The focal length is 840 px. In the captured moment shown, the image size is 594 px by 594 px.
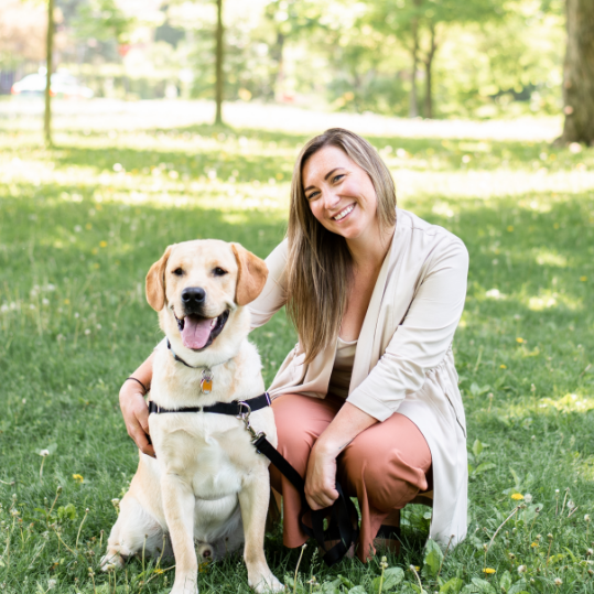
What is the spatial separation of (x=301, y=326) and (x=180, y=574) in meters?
1.19

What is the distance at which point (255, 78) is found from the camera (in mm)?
54490

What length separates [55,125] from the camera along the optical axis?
889 inches

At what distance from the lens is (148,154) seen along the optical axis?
15184 mm

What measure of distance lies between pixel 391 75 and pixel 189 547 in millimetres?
49795

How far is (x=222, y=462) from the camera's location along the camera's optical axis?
10.9ft

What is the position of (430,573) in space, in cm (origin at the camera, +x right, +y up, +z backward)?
(55, -114, -337)

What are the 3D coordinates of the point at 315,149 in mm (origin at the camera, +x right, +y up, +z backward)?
(81, 631, -3621)

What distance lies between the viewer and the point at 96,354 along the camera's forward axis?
6.01 metres

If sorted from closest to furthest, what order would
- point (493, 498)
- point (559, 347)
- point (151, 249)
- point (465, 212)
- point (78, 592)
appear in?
1. point (78, 592)
2. point (493, 498)
3. point (559, 347)
4. point (151, 249)
5. point (465, 212)

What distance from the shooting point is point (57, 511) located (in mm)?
3874

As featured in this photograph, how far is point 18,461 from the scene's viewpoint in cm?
452

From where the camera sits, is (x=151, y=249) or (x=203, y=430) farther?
(x=151, y=249)

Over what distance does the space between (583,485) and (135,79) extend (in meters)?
71.0

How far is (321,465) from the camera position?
11.2 ft

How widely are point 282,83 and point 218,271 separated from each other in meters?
55.1

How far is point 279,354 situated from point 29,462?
2160mm

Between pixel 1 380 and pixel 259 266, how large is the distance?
2.90 meters

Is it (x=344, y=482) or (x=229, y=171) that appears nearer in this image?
(x=344, y=482)

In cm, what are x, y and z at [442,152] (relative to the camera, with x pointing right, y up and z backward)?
(285, 282, -1644)

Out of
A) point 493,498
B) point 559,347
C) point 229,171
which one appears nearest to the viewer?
point 493,498

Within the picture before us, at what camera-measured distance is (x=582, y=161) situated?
48.6 ft

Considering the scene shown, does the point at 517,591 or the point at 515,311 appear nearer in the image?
the point at 517,591
